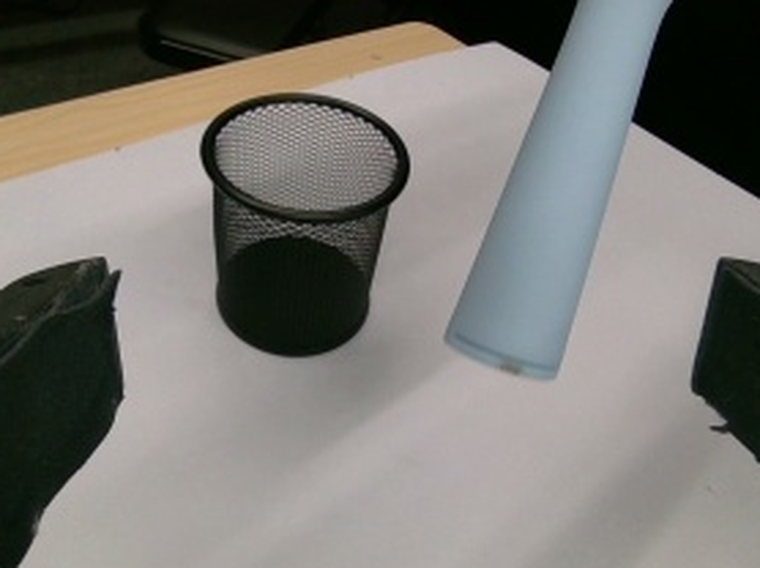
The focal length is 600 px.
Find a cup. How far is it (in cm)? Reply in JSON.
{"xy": [307, 159], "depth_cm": 31.0}
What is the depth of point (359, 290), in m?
0.29
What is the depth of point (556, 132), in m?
0.14
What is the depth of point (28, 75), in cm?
151.2
